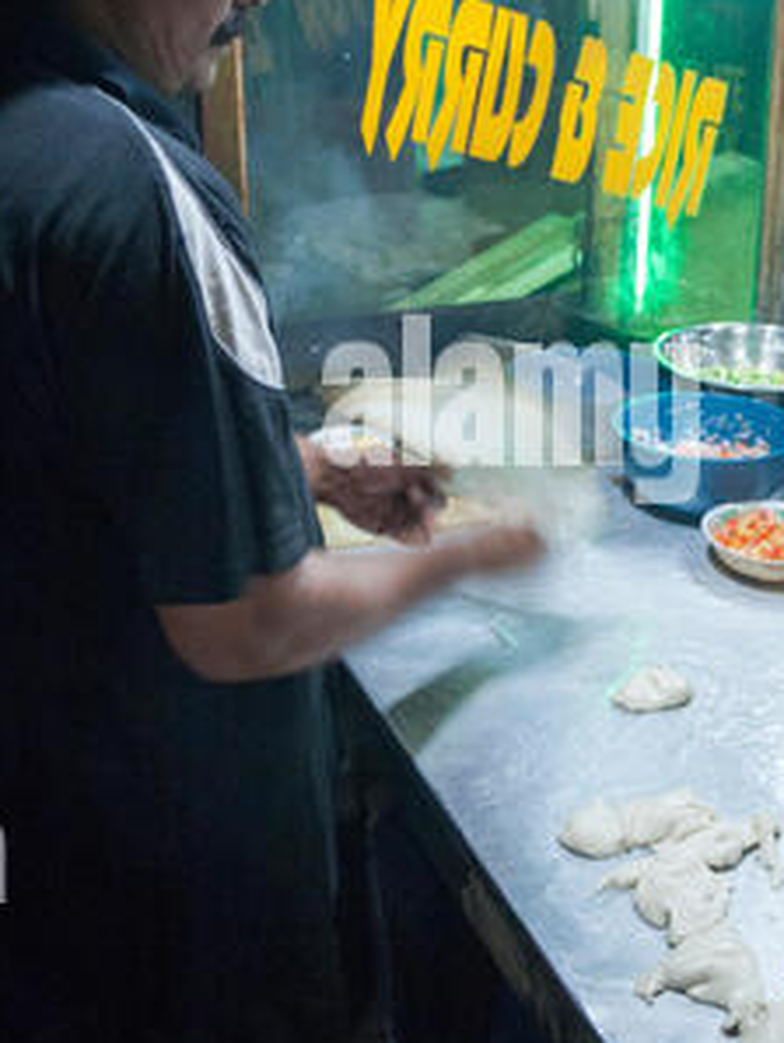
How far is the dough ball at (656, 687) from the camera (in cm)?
226.2
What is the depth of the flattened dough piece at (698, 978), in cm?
162.2
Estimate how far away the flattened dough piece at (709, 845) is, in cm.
186.5
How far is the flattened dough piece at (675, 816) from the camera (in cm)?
192.2
